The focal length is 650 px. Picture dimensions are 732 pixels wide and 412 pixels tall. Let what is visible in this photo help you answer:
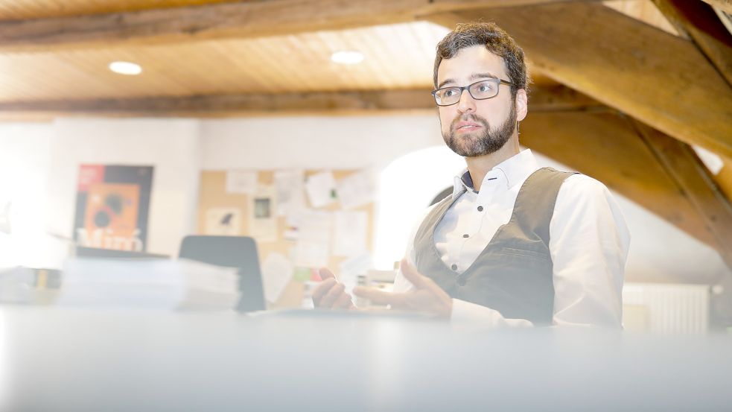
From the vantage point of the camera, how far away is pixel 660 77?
2564 mm

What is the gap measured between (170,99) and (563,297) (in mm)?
4214

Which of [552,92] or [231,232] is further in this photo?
[231,232]

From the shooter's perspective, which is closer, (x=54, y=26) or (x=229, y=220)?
(x=54, y=26)

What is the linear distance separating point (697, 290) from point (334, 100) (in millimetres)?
2552

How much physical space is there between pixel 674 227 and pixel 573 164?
738 mm

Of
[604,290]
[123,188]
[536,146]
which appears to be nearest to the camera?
[604,290]

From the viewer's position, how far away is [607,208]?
3.41ft

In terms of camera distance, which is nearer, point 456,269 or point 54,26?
point 456,269

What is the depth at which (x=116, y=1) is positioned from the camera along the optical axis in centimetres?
330

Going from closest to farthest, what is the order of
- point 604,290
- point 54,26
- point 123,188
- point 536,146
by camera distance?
point 604,290
point 123,188
point 54,26
point 536,146

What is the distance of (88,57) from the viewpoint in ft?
13.0

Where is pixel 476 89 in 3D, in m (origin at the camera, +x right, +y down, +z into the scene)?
(0.20, -0.21, 1.16)

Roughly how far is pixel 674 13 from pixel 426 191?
224 cm

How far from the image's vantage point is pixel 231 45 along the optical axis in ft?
12.1

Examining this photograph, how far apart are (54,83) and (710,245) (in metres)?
4.41

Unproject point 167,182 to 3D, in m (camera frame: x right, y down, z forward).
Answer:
(-1.52, -0.18, 4.95)

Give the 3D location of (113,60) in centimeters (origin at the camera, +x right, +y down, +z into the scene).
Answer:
(-155, -89, 399)

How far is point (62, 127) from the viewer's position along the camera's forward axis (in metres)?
5.16

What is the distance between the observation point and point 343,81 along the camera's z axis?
14.0 feet

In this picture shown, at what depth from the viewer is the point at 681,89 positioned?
2.52 meters

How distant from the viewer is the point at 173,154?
16.9 ft

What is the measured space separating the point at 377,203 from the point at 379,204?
0.01 meters
